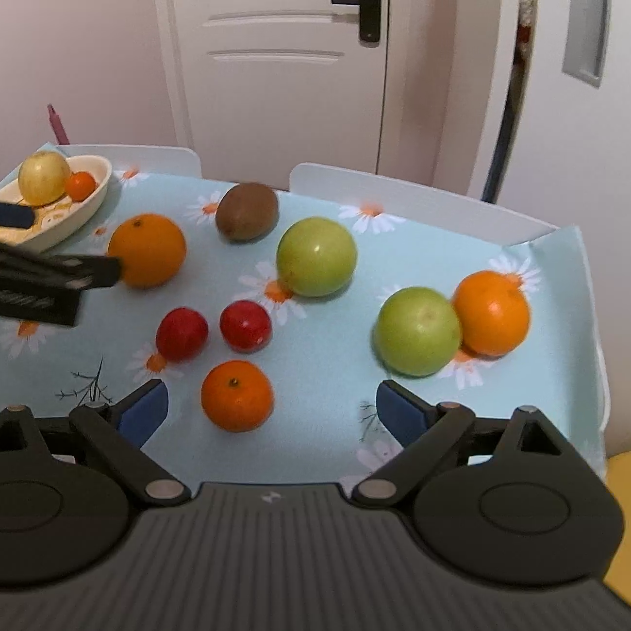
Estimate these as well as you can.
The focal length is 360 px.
### Camera-to-kiwi seen at <246, 213> range in cm? Format: JSON
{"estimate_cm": 29.1}

### Can I get the width of the kiwi seen at <246, 213> in cm? Format: JSON
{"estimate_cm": 5.3}

### I'm curious how wide the green apple seen at <317, 250> is. In cm, please. Format: JSON
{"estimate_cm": 5.4}

### How broad is the tangerine seen at <236, 393> in cm? Format: JSON
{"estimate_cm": 3.9}

### Any idea how far the kiwi seen at <246, 213> is from the large orange seen at <149, 246> in cm? Format: JSON
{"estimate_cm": 8.6}

